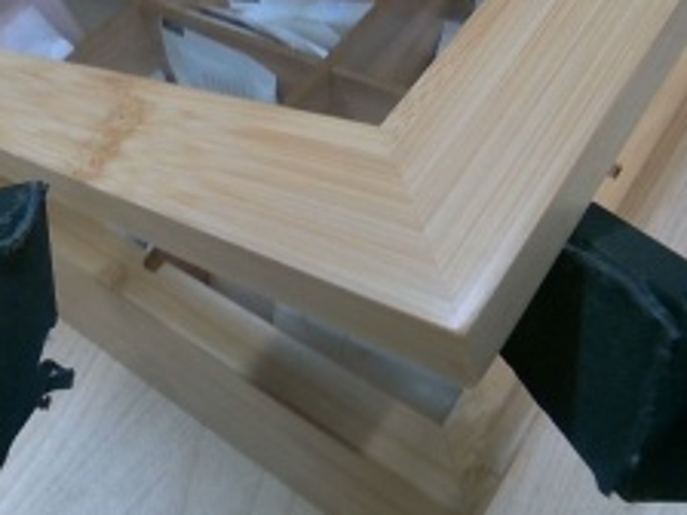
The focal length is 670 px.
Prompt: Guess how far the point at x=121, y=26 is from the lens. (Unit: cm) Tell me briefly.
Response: The point at x=121, y=26 lies at roughly 19.1 centimeters from the camera.

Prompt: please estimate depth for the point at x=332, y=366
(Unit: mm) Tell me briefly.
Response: The distance between the lens and the point at x=332, y=366 is 126 millimeters.

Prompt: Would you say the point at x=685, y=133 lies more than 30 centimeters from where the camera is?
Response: nope

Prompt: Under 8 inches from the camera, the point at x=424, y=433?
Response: yep

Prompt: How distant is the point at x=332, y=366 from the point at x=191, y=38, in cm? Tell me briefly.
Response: Straight-line distance, the point at x=191, y=38 to the point at x=332, y=366: 11.4 centimeters.

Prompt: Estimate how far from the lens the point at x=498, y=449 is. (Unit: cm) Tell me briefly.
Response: Seen from the camera, the point at x=498, y=449 lies at a depth of 11.8 centimeters.

